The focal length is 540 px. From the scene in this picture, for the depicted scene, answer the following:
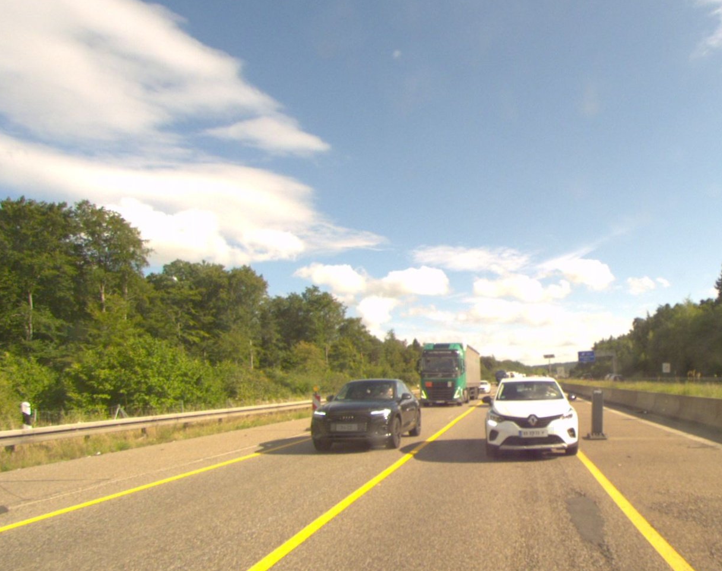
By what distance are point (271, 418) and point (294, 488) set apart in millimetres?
15271

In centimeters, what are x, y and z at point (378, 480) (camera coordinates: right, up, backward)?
(31, -325, -890)

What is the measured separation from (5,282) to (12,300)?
2.15 metres

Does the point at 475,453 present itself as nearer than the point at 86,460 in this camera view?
Yes

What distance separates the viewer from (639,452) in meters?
9.74

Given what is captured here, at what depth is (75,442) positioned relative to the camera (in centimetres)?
1434

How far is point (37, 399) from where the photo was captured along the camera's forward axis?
3052cm

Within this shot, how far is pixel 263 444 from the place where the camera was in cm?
1594

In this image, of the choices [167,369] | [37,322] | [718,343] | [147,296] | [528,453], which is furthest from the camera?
[147,296]

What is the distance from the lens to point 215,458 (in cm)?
1312

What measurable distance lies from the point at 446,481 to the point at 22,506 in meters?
6.12

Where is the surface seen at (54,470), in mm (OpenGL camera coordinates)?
(-6040, -3946, -12799)

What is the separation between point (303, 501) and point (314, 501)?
0.17 metres

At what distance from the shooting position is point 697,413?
1413cm

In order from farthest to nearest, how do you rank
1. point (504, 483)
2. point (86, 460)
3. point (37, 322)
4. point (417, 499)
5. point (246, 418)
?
point (37, 322) > point (246, 418) > point (86, 460) > point (504, 483) > point (417, 499)

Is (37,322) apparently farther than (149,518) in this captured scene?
Yes

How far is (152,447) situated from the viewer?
16111 millimetres

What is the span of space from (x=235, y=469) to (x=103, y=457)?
4562mm

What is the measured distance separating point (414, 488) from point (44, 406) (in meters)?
28.0

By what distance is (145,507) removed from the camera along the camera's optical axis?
8.16 m

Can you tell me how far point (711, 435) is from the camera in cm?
1184

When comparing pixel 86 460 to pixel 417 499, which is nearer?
pixel 417 499

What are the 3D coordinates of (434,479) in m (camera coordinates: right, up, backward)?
(1.23, -3.22, -8.72)
